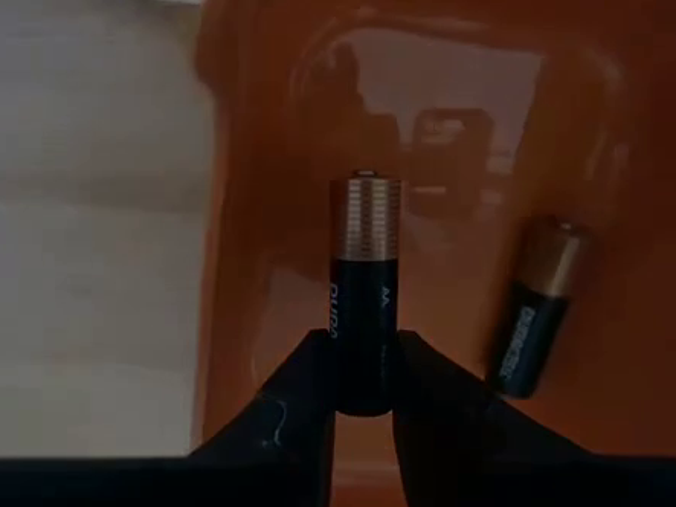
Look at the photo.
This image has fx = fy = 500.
**Question:** Estimate the camera's range to the glossy orange plastic tray located at (464,168). (in mm)
**Answer:** 121

**Question:** Give the range difference of the point at (246,258) relative to the point at (371,260). (in mm)
**Answer:** 26

**Question:** Next, the distance between the glossy orange plastic tray located at (464,168) and the point at (664,147). (in mm)
**Answer:** 48

**Question:** Of the point at (289,69) and the point at (295,391), which is a longer way from the camera?
**Answer:** point at (289,69)

**Question:** Depth reading at the point at (664,147) (mm)?
**Answer:** 122

**Question:** Depth of the point at (61,11) from the viewer (mm)?
**Answer:** 96

